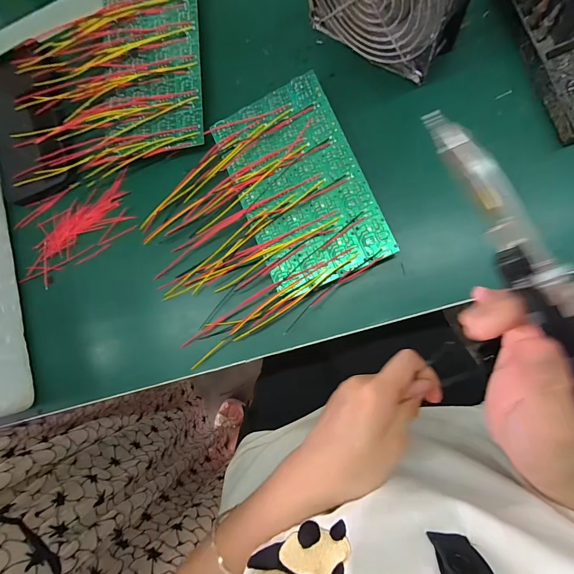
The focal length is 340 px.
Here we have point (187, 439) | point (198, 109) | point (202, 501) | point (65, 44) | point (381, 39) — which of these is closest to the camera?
point (381, 39)

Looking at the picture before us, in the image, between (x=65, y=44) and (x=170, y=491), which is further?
(x=170, y=491)

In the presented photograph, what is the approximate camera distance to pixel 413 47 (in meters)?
0.27

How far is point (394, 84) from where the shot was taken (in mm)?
307

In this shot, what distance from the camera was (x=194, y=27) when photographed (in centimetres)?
32.8

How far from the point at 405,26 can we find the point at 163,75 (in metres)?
0.21

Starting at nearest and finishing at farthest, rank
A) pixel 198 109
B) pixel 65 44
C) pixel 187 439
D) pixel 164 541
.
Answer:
1. pixel 198 109
2. pixel 65 44
3. pixel 164 541
4. pixel 187 439

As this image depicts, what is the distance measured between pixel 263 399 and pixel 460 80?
40.7cm

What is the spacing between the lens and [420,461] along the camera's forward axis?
27.3cm

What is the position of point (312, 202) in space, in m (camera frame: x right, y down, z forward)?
(0.021, -0.070, 0.290)

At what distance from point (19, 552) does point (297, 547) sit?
0.28 m

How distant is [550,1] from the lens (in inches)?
10.07

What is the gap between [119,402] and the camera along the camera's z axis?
0.67 m

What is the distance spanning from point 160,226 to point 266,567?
28.3 cm

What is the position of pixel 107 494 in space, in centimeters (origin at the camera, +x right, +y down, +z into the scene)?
(-21.9, 25.4, 39.9)

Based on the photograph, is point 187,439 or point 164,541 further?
point 187,439

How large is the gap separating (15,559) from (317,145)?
0.45 meters

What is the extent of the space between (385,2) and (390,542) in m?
0.35

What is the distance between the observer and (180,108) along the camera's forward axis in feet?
1.06

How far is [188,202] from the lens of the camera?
0.32m

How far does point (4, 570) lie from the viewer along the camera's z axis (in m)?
0.28

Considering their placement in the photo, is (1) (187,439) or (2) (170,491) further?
(1) (187,439)

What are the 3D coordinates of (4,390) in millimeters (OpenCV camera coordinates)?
(-262, 96, 302)
